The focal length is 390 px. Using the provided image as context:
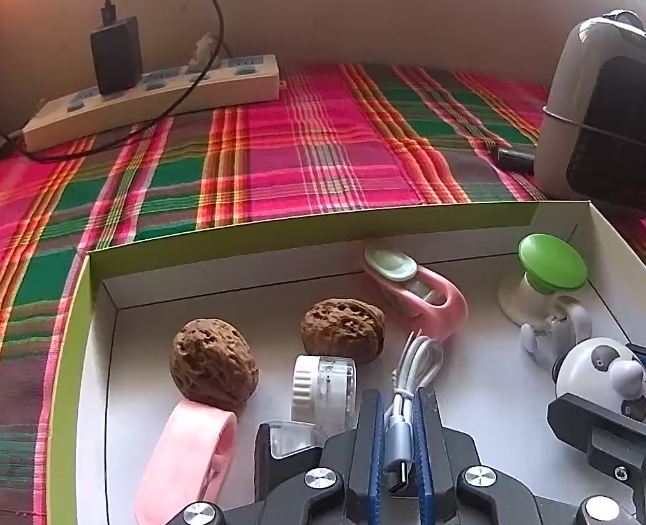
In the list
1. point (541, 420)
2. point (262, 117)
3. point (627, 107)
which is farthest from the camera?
point (262, 117)

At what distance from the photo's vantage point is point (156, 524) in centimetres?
8.0

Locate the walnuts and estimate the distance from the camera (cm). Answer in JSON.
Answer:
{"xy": [212, 361], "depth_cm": 11.7}

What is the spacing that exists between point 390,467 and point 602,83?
0.226 m

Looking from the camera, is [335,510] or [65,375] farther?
[65,375]

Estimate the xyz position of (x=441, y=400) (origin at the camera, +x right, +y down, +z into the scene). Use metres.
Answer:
(0.043, 0.051, 0.134)

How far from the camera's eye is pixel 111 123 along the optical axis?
30.3cm

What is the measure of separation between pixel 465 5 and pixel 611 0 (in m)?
0.249

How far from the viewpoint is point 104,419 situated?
0.125 metres

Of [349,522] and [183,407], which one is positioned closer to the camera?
[349,522]

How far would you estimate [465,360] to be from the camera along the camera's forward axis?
146 mm

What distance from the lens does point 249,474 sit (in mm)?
115

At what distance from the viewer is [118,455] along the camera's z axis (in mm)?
116

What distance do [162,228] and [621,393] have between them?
22.7 centimetres

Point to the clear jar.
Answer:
(325, 384)

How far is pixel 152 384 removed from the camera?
0.452 feet

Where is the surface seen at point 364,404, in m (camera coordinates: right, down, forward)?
(0.011, 0.040, 0.107)

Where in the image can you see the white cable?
(416,363)

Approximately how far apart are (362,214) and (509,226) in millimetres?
76

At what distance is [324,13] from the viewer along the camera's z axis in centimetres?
38.3
